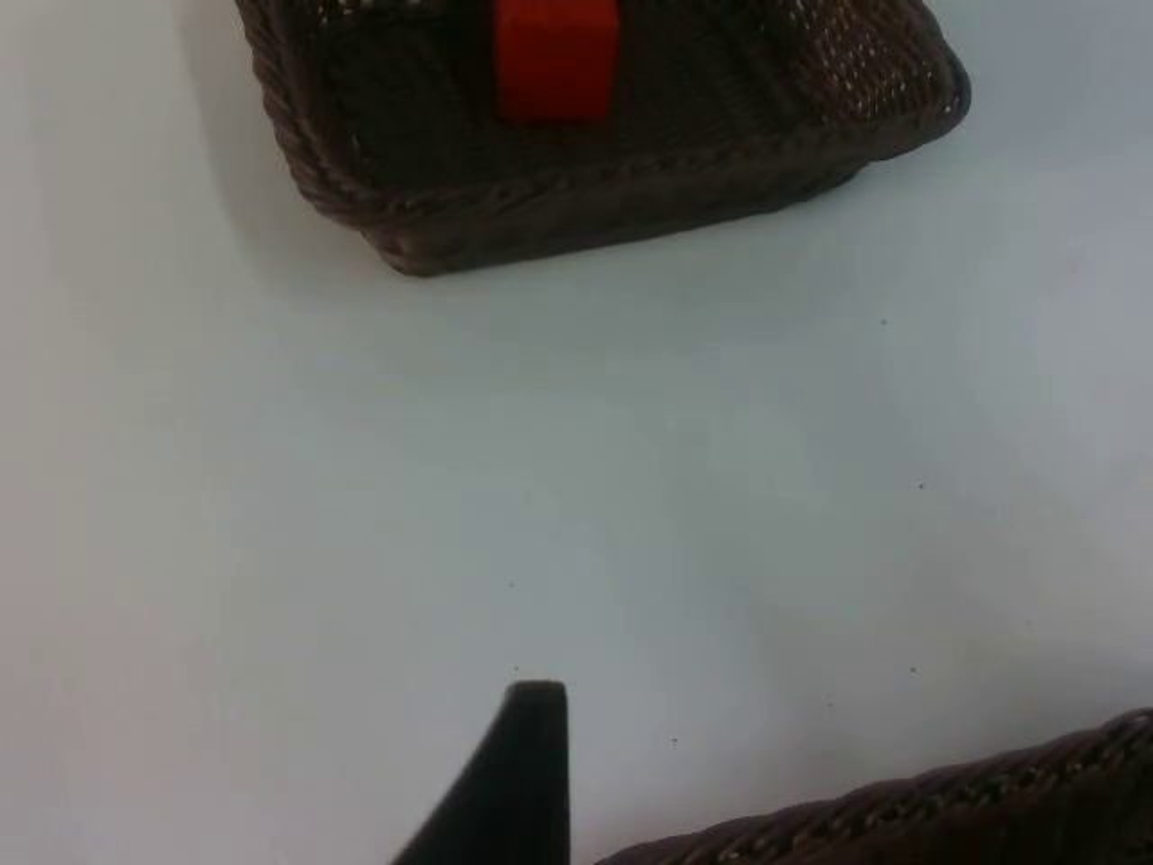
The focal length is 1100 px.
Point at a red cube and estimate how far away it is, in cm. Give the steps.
Position in the image: (555, 60)
Opposite edges: (496, 61), (615, 61)
Apparent size = 615 - 496 = 119 px
True size ≈ 5.1 cm
Distance = focal length * true size / apparent size = 1100 * 5.1 / 119 = 47.1 cm
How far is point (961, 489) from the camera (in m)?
0.464
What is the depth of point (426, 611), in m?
0.408
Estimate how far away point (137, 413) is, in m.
0.432
